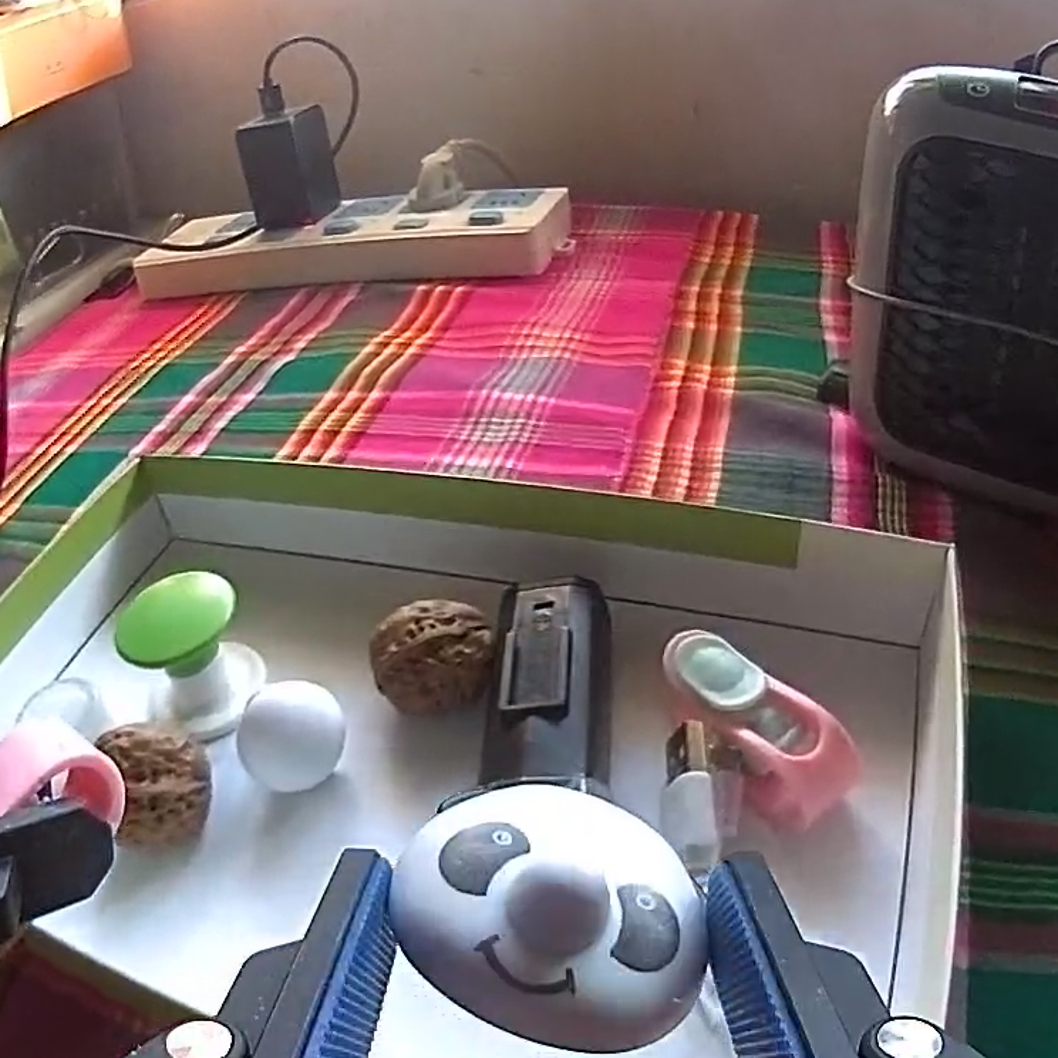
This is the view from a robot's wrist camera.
Could you estimate how far the white panda-face egg toy seen at (545, 909) is from the camera?
Answer: 10.5cm.
Set the gripper width for the white panda-face egg toy seen at (545, 909): how wide is it?
Answer: 4.4cm.
